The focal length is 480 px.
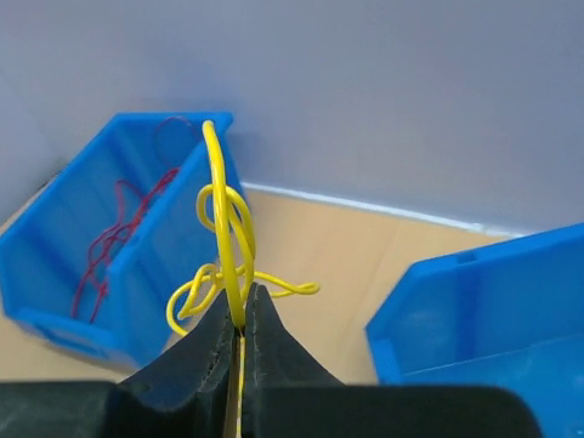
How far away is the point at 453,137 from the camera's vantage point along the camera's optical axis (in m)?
0.399

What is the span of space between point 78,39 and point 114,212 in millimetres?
196

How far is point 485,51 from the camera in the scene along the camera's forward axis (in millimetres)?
337

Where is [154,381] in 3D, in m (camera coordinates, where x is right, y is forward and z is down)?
(-0.022, 0.075, 0.026)

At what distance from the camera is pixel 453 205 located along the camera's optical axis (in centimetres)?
44.9

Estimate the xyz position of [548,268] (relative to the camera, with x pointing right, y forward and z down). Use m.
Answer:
(0.152, 0.292, 0.030)

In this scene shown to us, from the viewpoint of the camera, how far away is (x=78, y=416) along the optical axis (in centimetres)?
3.1

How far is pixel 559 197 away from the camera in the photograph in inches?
15.52

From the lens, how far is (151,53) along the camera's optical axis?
1.592 ft

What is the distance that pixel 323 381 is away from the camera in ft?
0.251

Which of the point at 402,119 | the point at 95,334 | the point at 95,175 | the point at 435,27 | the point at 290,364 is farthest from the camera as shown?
the point at 95,175

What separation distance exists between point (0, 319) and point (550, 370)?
52.0 centimetres

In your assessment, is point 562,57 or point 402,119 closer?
point 562,57

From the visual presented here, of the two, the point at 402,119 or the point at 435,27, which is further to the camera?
the point at 402,119

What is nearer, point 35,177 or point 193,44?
point 193,44

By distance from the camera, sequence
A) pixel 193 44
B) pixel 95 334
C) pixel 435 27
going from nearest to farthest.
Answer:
pixel 435 27 → pixel 95 334 → pixel 193 44

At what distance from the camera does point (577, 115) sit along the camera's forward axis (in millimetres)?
341

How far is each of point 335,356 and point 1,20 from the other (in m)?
0.542

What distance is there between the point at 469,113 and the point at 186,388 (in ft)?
1.172

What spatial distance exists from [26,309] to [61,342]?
0.044 m

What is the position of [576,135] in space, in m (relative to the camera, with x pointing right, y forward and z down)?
(0.200, 0.352, -0.059)

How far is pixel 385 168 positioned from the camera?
0.456m

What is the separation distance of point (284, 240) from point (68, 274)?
22.1cm
